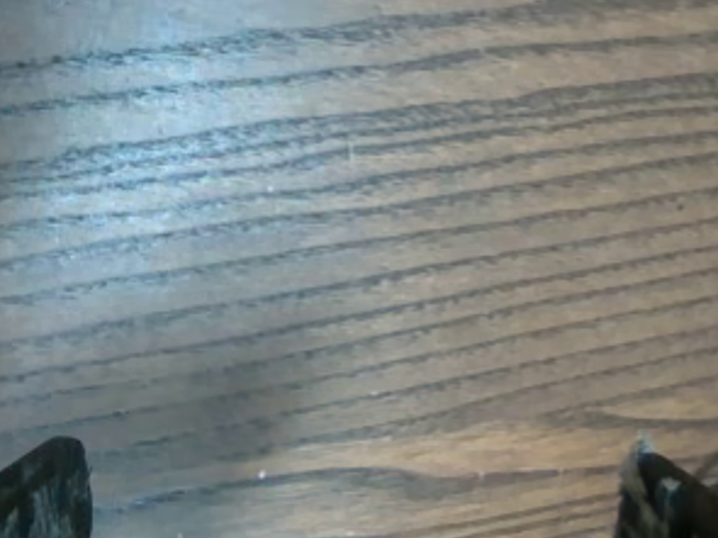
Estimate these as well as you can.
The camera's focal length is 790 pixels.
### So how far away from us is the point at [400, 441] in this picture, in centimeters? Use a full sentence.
Seen from the camera, the point at [400, 441] lies at a depth of 17.9 centimeters.

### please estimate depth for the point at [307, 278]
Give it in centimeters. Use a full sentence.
The z-distance from the camera to the point at [307, 278] is 16.4 centimeters.

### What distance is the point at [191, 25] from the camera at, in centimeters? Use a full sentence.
Looking through the camera, the point at [191, 25] is about 14.6 centimeters away.

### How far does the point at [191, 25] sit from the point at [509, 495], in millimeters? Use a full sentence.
The Euclidean distance from the point at [509, 495] to the point at [191, 25] measures 130 millimeters.

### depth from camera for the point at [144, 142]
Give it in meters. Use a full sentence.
The camera is separated from the point at [144, 142] by 0.146 meters.

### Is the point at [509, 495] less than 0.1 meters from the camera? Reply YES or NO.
NO

